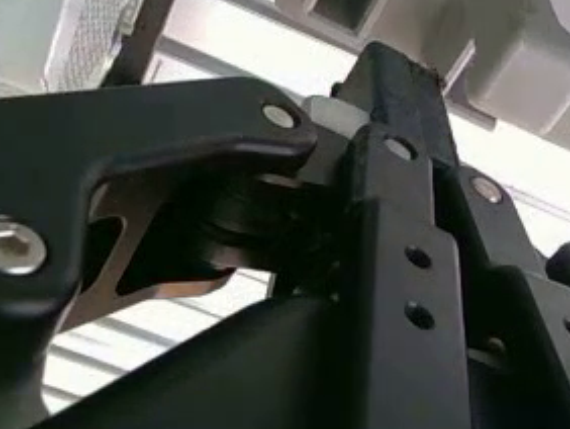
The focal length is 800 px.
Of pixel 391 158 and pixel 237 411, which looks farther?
pixel 391 158

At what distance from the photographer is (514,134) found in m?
0.40

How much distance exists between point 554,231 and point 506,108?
23.1cm

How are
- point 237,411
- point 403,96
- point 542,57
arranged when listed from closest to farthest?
point 237,411
point 403,96
point 542,57

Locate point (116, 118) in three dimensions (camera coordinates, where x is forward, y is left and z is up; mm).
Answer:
(96, 20, 12)

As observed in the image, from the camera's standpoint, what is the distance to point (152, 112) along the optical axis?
100 millimetres

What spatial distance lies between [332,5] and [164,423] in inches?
11.37

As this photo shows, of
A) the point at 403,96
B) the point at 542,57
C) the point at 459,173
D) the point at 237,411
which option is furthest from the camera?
the point at 542,57

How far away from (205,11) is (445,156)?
0.888 feet

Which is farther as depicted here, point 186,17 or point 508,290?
point 186,17

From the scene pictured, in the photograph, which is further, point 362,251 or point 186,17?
point 186,17

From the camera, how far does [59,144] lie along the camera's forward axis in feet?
0.29

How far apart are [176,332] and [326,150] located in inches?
15.99

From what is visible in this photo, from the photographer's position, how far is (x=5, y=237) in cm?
7.4

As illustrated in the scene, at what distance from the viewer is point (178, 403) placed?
0.07 meters

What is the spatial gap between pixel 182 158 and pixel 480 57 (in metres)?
0.16

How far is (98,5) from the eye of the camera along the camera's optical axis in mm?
258

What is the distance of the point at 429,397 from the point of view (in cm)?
7.4

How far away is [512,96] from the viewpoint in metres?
0.23

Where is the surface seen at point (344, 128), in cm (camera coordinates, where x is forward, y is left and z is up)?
(13.1, -1.0, 1.4)

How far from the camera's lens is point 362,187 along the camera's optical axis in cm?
10.6

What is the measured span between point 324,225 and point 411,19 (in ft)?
0.89

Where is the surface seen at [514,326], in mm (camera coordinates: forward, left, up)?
(96, -28, -13)
